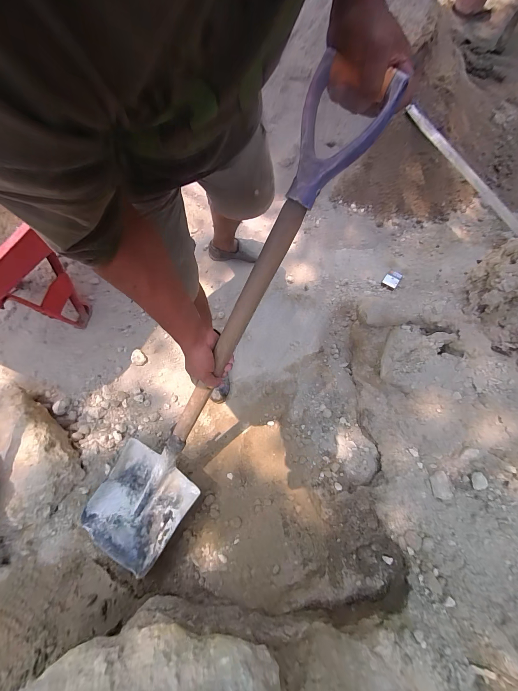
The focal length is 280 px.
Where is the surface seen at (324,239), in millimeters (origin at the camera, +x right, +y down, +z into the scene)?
(297, -477, 1250)

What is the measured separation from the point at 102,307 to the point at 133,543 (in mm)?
831

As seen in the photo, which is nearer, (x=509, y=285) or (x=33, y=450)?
(x=509, y=285)

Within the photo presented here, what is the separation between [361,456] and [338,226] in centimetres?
98.2

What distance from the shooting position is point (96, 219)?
0.271 m

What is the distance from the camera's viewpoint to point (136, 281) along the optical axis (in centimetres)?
40.3

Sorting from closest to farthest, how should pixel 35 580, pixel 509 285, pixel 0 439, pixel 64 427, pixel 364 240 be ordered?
pixel 509 285 < pixel 35 580 < pixel 0 439 < pixel 64 427 < pixel 364 240

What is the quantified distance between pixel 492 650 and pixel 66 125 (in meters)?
0.956

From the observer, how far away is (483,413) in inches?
26.33

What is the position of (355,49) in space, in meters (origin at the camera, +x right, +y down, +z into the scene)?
(0.113, -0.347, 0.325)

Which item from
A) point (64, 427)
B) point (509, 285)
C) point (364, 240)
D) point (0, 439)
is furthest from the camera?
point (364, 240)

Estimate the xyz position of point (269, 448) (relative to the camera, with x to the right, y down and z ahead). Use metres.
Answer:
(0.033, 0.338, 0.904)

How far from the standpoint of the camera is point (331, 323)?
43.87 inches

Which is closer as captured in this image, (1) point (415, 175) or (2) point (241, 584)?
(2) point (241, 584)

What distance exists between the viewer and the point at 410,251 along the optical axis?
1.224 m

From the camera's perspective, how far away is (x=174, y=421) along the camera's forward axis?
3.088 ft

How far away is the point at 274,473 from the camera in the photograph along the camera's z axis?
0.864 metres

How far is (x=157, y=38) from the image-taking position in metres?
0.177

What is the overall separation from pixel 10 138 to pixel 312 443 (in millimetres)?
924

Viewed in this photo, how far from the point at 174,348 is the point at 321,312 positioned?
0.599m

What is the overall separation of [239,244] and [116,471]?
2.963 ft

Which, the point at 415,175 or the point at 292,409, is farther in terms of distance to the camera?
the point at 415,175

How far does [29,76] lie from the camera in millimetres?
138
